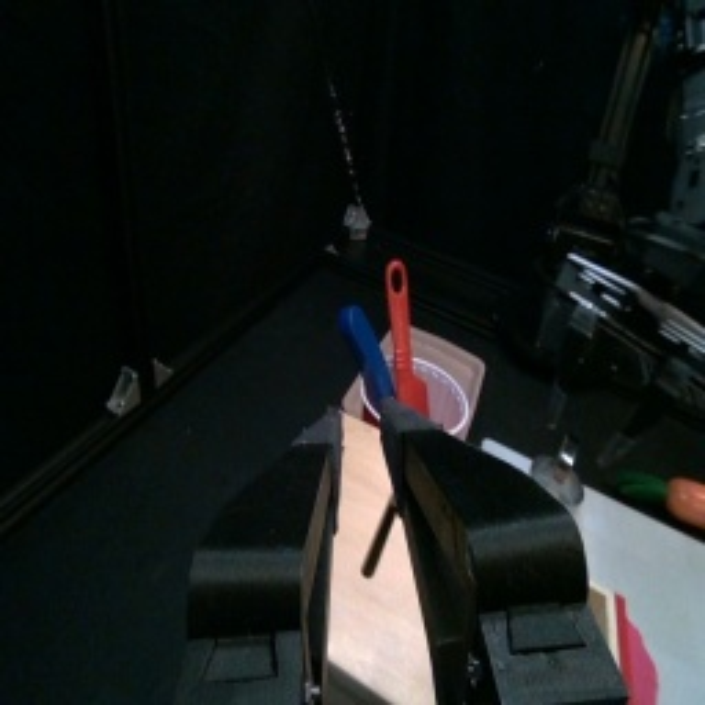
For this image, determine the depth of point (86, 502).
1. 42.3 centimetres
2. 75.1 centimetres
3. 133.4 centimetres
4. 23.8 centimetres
1
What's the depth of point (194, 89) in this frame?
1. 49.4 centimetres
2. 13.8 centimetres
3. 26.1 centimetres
1
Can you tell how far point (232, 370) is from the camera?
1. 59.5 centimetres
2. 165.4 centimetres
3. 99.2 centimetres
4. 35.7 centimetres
1
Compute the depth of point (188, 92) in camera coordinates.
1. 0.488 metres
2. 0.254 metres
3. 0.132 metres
1
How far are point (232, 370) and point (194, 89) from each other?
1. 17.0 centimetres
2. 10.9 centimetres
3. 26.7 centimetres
3
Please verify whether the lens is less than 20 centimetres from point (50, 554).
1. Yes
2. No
2
